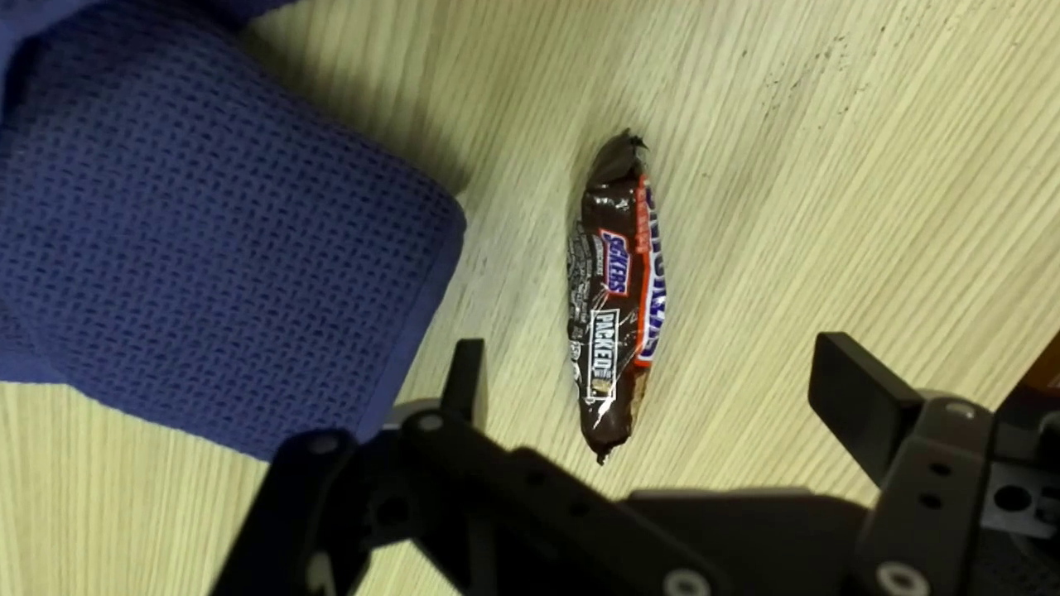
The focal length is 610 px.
- For a 2cm opening, is the bar narrow enough?
- No.
- How long is the bar at its longest point?
- Approximately 11.8cm.
- Give the depth of the dark blue cloth relative to the camera.
- Approximately 18.1cm.
